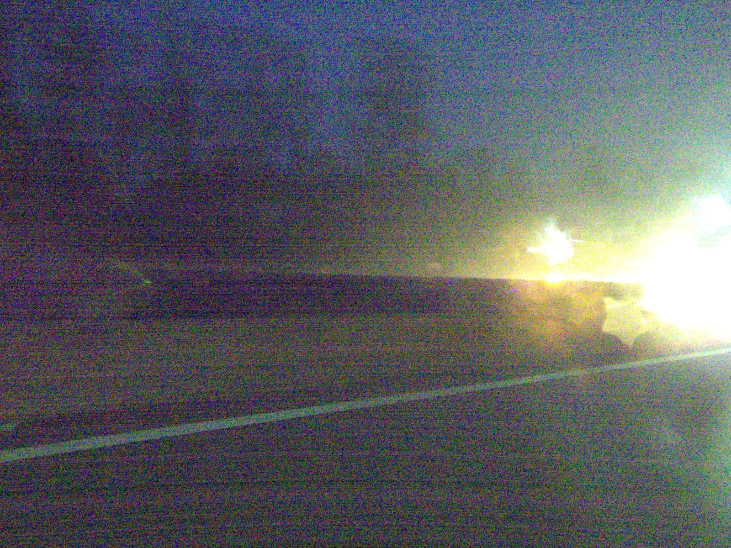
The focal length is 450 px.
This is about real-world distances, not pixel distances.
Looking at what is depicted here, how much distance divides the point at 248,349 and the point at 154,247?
118ft

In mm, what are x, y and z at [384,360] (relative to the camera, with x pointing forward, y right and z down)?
(6980, 284, 1288)

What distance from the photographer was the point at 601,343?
32.9 feet

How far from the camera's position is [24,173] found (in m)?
38.6

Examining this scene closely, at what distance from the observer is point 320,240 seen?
151 feet

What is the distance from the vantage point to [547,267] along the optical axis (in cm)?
3468

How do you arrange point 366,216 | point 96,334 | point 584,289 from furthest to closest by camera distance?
1. point 366,216
2. point 584,289
3. point 96,334

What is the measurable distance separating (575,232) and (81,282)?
36.1 m

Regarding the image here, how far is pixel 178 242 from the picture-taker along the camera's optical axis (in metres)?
39.7

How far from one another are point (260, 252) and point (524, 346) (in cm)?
3708

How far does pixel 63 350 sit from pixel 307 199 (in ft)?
179

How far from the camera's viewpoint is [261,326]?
19.9 ft

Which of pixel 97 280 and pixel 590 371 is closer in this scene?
pixel 97 280

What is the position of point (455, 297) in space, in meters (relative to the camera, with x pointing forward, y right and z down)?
(9.23, 1.84, 0.47)

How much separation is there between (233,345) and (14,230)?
42984 millimetres

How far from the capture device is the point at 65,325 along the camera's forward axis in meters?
4.98

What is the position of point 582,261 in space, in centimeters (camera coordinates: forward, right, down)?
(3626, 1745, -95)

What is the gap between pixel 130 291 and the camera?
21.4ft

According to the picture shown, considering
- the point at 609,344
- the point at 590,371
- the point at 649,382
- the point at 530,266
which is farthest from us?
the point at 530,266

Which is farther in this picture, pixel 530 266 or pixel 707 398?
pixel 530 266

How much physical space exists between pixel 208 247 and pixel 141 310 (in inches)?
1546

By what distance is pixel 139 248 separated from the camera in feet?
122
